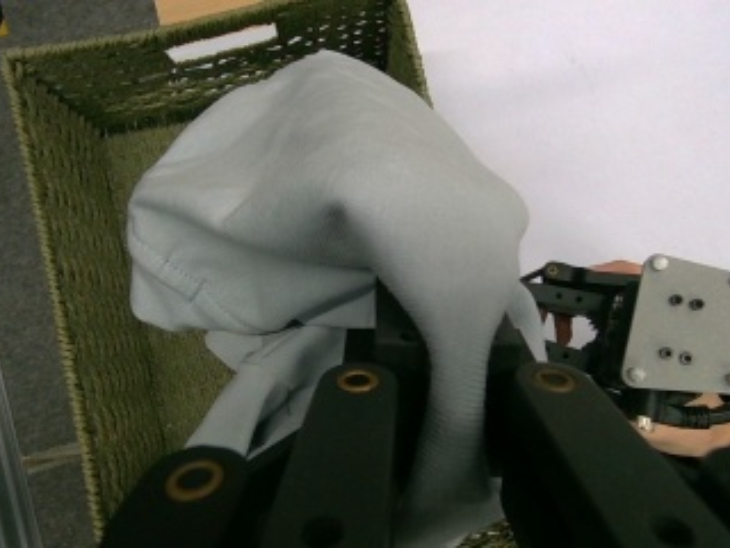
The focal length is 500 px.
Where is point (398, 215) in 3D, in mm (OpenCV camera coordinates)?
(6, -10, 88)

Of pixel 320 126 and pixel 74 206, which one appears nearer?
pixel 320 126

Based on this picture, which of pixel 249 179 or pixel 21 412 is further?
pixel 21 412

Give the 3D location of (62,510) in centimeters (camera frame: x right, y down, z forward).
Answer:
(-67.4, 52.7, 111.2)

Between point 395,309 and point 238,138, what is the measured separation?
0.321 ft

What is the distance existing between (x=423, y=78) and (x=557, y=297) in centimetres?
16.2

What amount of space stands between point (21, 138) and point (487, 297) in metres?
0.332

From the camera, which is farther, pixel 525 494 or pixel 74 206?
pixel 74 206

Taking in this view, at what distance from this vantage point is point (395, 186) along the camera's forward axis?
90 mm

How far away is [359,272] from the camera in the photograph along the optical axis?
0.118 meters

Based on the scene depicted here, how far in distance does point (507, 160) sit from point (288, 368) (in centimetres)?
34.8

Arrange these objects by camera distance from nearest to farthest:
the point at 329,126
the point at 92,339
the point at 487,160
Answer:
the point at 329,126 < the point at 92,339 < the point at 487,160

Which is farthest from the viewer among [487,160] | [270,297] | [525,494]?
[487,160]

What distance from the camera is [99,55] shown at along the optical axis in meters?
0.337

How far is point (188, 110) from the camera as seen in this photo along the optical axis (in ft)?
1.372

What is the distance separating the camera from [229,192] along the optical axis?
0.428ft

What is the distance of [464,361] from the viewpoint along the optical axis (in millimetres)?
85

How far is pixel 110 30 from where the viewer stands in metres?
1.131

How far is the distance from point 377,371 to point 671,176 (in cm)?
46.1

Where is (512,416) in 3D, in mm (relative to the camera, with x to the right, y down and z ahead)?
(23, 22, 75)

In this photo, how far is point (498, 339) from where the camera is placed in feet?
0.287

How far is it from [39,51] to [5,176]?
1023mm

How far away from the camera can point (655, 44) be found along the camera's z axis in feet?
1.445
